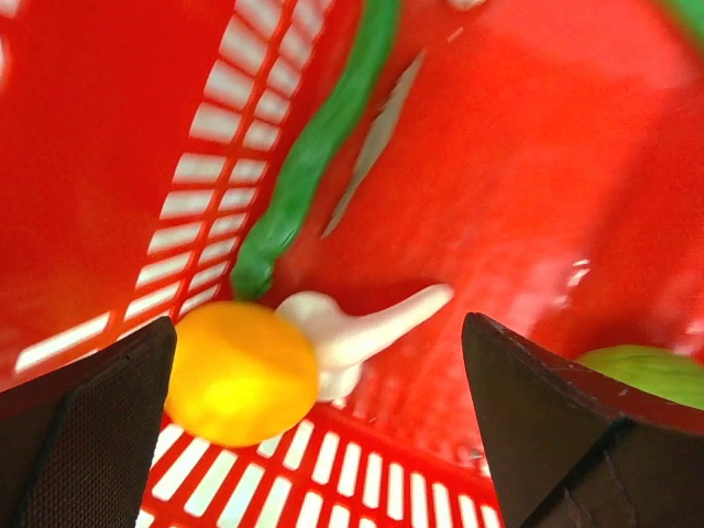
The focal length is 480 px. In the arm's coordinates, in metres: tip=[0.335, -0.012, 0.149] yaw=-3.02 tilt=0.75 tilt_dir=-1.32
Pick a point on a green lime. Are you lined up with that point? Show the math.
Green lime: pixel (661, 380)
Spot straight below the gripper: (346, 271)
Offset right in the image ≈ 0.152 m
Offset up in the image ≈ -0.044 m
Image right, in the arm's axes = (cos(yaw), sin(yaw)) = (cos(-3.02), sin(-3.02)) = (-0.993, -0.121)
Image up, in the arm's axes = (-sin(yaw), cos(yaw)) = (0.121, -0.993)
Move = offset right × image right + offset up × image up = 0.152 × (-0.993, -0.121) + (-0.044) × (0.121, -0.993) = (-0.156, 0.025) m
Target = tip + move = (0.335, -0.012) + (-0.156, 0.025) = (0.179, 0.013) m
Distance to move = √((-0.156)² + 0.025²) = 0.158 m
Lined up (within 0.02 m)? 0.158 ≥ 0.02, so no
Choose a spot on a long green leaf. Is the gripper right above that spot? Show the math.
Long green leaf: pixel (315, 154)
Spot straight below the gripper: (346, 271)
Offset right in the image ≈ -0.015 m
Offset up in the image ≈ 0.063 m
Image right, in the arm's axes = (cos(yaw), sin(yaw)) = (cos(-3.02), sin(-3.02)) = (-0.993, -0.121)
Image up, in the arm's axes = (-sin(yaw), cos(yaw)) = (0.121, -0.993)
Move = offset right × image right + offset up × image up = -0.015 × (-0.993, -0.121) + 0.063 × (0.121, -0.993) = (0.023, -0.061) m
Target = tip + move = (0.335, -0.012) + (0.023, -0.061) = (0.358, -0.073) m
Distance to move = √(0.023² + (-0.061)²) = 0.065 m
Lined up (within 0.02 m)? 0.065 ≥ 0.02, so no
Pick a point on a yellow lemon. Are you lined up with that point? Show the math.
Yellow lemon: pixel (241, 372)
Spot straight below the gripper: (346, 271)
Offset right in the image ≈ -0.043 m
Offset up in the image ≈ -0.038 m
Image right, in the arm's axes = (cos(yaw), sin(yaw)) = (cos(-3.02), sin(-3.02)) = (-0.993, -0.121)
Image up, in the arm's axes = (-sin(yaw), cos(yaw)) = (0.121, -0.993)
Move = offset right × image right + offset up × image up = -0.043 × (-0.993, -0.121) + (-0.038) × (0.121, -0.993) = (0.038, 0.043) m
Target = tip + move = (0.335, -0.012) + (0.038, 0.043) = (0.373, 0.031) m
Distance to move = √(0.038² + 0.043²) = 0.057 m
Lined up (within 0.02 m)? 0.057 ≥ 0.02, so no
